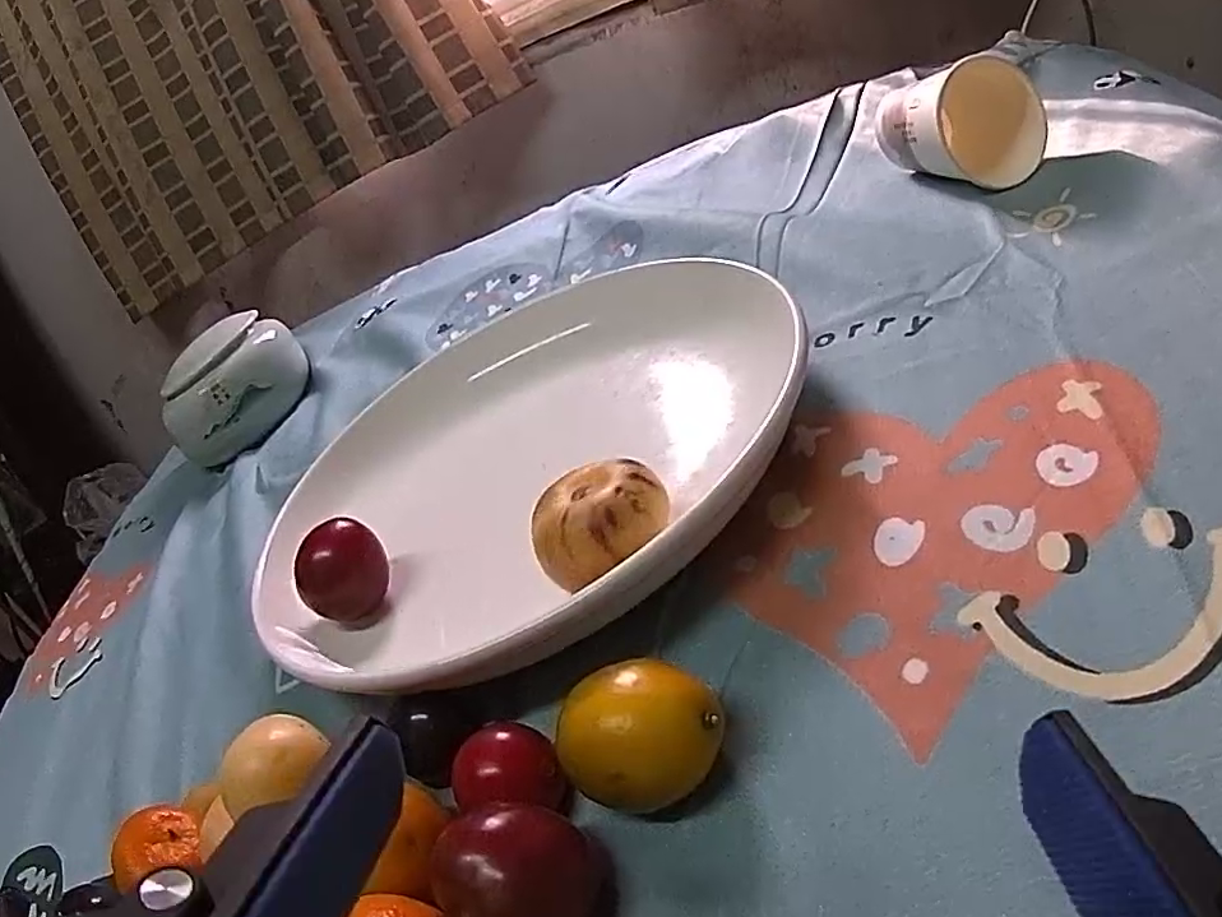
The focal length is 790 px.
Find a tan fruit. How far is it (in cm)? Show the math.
Location: (598, 522)
Edges: (535, 560), (655, 473)
Apparent size = √((655 − 535)² + (560 − 473)²) = 148 px
True size ≈ 4.6 cm
Distance from the camera = focal length × true size / apparent size = 790 × 4.6 / 148 = 24.6 cm
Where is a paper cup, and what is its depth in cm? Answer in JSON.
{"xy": [964, 125], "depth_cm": 35.1}
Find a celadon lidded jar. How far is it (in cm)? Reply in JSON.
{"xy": [232, 384], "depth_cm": 51.7}
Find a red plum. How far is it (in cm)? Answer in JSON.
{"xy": [339, 566], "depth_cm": 27.7}
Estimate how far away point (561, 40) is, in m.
0.95
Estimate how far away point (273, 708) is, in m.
0.28
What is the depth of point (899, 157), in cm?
40.9
